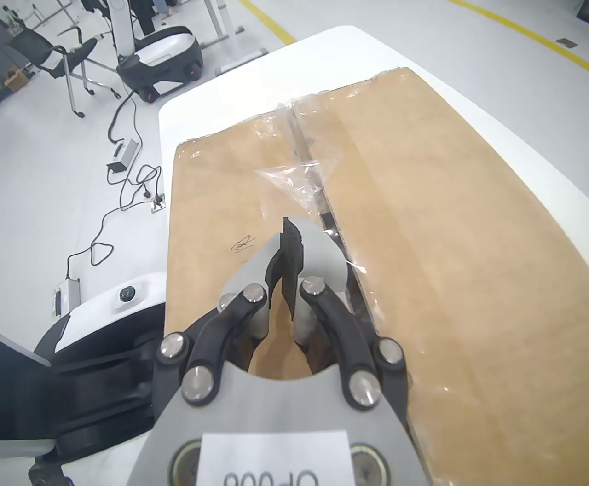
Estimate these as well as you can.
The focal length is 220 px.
further back: the point at [221, 264] or the point at [409, 255]: the point at [221, 264]
more distant of the point at [512, 111] / the point at [217, 39]: the point at [217, 39]
sensor-to-point at [55, 246] distance: 133.2 cm
point-to-point distance the point at [136, 228]–the point at [55, 246]: 62.9 cm
viewer distance to the point at [136, 228]: 123.0 cm
estimated depth of the point at [220, 174]: 18.7 cm
